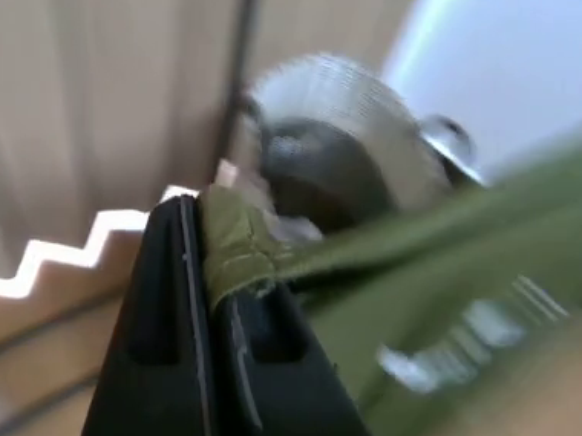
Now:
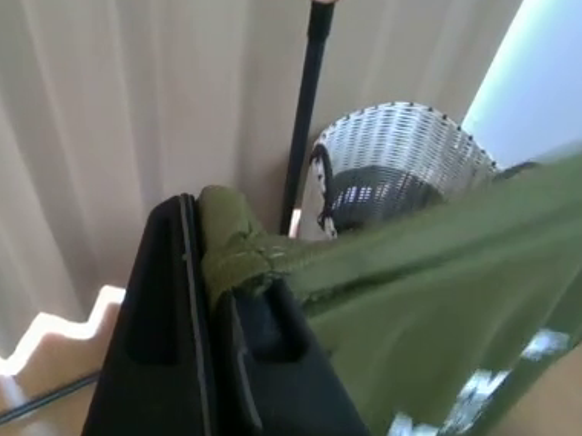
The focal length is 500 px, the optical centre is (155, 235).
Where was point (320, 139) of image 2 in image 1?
[253, 94]
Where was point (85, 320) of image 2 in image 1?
[12, 275]
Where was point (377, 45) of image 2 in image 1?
out of view
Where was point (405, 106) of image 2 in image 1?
[337, 62]
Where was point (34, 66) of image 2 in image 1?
out of view
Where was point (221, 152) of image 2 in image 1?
[152, 104]
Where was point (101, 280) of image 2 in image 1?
[30, 235]
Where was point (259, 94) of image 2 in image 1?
[191, 43]
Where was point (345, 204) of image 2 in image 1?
[279, 159]
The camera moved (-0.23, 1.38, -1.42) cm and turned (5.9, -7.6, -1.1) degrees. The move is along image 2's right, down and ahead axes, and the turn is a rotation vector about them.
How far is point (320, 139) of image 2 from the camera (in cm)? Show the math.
In image 1: (253, 94)
Lens distortion: small
Corrected for the turn = (253, 94) rotated by (-5.9, 7.6, 1.1) degrees = (323, 147)
Shift in y = 147 - 139 = 8 px, too small to triangulate
Depth: about 88.0 cm
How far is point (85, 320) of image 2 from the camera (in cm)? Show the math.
In image 1: (12, 275)
Lens distortion: small
Corrected for the turn = (12, 275) rotated by (-5.9, 7.6, 1.1) degrees = (79, 323)
Shift in x = 79 - 85 = -6 px, too small to triangulate
Depth: about 115.4 cm
